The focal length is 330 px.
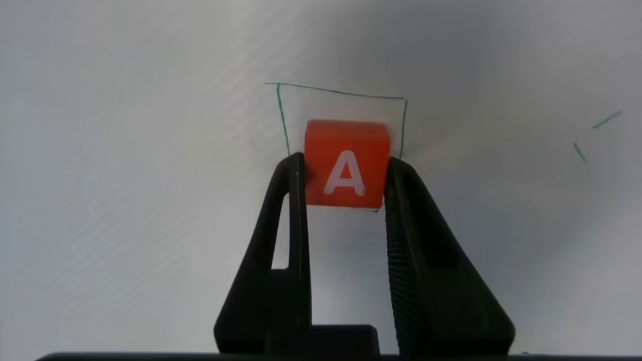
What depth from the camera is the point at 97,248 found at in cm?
15.9

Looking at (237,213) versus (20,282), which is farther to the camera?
(20,282)

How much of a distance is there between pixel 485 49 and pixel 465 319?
0.292 ft

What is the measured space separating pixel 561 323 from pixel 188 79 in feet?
0.686

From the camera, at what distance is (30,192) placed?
147 mm

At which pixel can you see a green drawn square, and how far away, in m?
(401,102), 0.119 m

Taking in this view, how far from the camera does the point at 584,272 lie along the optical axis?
0.148 metres

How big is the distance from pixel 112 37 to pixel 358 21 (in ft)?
0.287

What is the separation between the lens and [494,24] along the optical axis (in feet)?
0.347

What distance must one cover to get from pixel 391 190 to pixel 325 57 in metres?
0.052

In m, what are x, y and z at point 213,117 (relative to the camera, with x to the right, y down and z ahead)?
(-0.040, -0.024, 0.126)

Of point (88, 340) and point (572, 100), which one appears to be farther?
point (88, 340)

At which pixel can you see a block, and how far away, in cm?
(344, 165), 11.5 cm

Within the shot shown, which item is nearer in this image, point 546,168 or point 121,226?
point 546,168

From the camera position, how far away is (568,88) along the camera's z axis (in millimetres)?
113

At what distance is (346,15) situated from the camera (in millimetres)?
107

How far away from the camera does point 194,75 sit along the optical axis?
0.119 metres

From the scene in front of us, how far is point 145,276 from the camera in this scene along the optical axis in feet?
0.543

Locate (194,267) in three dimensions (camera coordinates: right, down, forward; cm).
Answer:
(-6.0, 4.4, 16.1)
